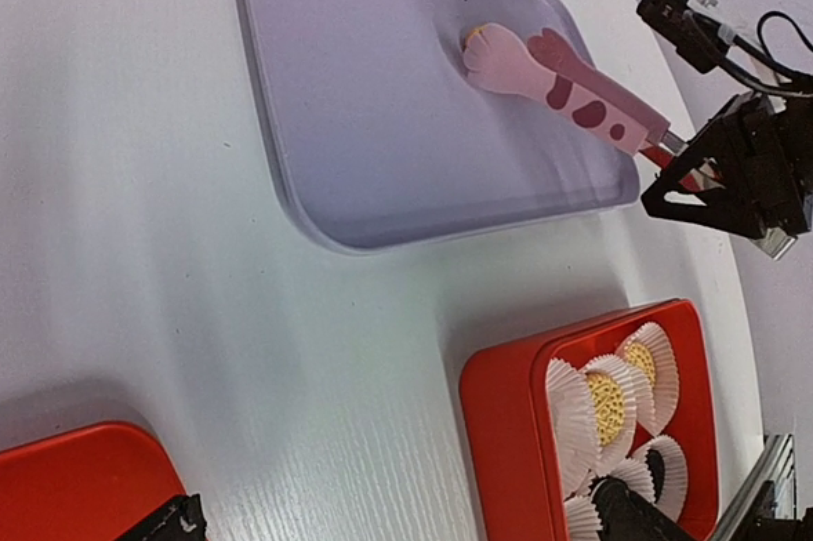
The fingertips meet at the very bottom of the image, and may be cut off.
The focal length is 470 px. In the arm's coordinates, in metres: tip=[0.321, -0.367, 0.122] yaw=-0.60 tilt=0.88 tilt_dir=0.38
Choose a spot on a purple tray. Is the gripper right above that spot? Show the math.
Purple tray: pixel (395, 153)
Spot straight below the gripper: (259, 466)
Offset right in the picture: about 0.062 m
Offset up in the picture: about 0.160 m
Picture right, in the arm's axes = (cos(yaw), sin(yaw)) = (cos(-0.60), sin(-0.60)) = (0.825, -0.565)
Picture up, in the arm's axes = (-sin(yaw), cos(yaw)) = (0.565, 0.825)
Move = offset right * picture right + offset up * picture up = 0.062 * (0.825, -0.565) + 0.160 * (0.565, 0.825) = (0.142, 0.097) m
Target = tip + move = (0.321, -0.367) + (0.142, 0.097) = (0.463, -0.270) m
Distance to move = sqrt(0.142^2 + 0.097^2) = 0.172 m
Lined up (within 0.02 m)? 0.172 >= 0.02, so no
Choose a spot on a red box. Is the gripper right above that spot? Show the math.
Red box: pixel (505, 406)
Spot straight below the gripper: (259, 466)
Offset right in the picture: about 0.106 m
Offset up in the picture: about 0.027 m
Picture right, in the arm's axes = (cos(yaw), sin(yaw)) = (cos(-0.60), sin(-0.60)) = (0.825, -0.565)
Picture up, in the arm's axes = (-sin(yaw), cos(yaw)) = (0.565, 0.825)
Move = offset right * picture right + offset up * picture up = 0.106 * (0.825, -0.565) + 0.027 * (0.565, 0.825) = (0.103, -0.038) m
Target = tip + move = (0.321, -0.367) + (0.103, -0.038) = (0.424, -0.405) m
Distance to move = sqrt(0.103^2 + (-0.038)^2) = 0.110 m
Lined up (within 0.02 m)? 0.110 >= 0.02, so no
